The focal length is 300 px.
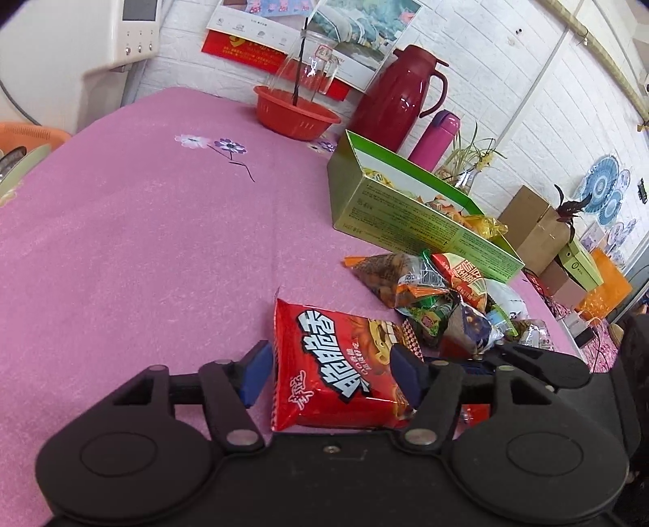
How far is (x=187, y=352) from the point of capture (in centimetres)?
15.2

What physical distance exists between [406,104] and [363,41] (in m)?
0.185

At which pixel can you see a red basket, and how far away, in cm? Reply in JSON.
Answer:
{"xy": [295, 113], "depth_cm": 47.0}

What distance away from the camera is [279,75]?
0.469m

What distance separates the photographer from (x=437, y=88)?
64.2 cm

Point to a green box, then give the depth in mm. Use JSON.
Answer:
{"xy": [405, 214], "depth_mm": 316}

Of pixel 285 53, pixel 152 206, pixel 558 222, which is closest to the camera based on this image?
pixel 152 206

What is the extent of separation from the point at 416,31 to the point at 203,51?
50.2 cm

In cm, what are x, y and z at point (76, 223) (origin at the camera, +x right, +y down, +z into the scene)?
(-19.3, -4.0, 16.4)

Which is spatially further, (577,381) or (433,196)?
(433,196)

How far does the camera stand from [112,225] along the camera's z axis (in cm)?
18.3

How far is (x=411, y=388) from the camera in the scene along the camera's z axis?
0.108 meters

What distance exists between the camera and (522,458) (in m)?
0.045

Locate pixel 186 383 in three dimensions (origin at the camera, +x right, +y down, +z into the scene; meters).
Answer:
(-0.048, 0.035, 0.088)

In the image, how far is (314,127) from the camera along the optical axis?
51.0 centimetres

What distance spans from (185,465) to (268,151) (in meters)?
0.444

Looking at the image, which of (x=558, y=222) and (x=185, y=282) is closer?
(x=185, y=282)

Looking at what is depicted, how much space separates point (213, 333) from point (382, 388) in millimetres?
102

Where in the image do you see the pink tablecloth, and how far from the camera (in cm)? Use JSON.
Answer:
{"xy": [142, 243], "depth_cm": 18.8}

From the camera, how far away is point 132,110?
337 millimetres

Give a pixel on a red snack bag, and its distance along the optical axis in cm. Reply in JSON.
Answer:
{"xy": [336, 365], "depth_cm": 15.4}
